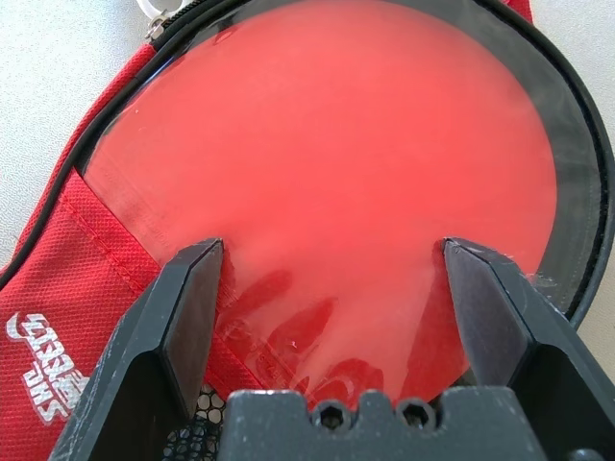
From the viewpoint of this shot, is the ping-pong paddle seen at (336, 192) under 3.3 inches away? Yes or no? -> No
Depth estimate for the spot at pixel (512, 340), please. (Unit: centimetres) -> The spot at pixel (512, 340) sits about 8 centimetres away.
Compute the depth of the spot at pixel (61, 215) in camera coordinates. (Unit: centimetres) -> I'd estimate 13 centimetres.
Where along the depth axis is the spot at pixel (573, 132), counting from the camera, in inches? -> Roughly 5 inches from the viewpoint.
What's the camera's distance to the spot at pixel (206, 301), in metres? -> Close to 0.10 metres.
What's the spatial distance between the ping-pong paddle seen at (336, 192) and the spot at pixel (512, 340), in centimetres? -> The distance is about 7 centimetres.
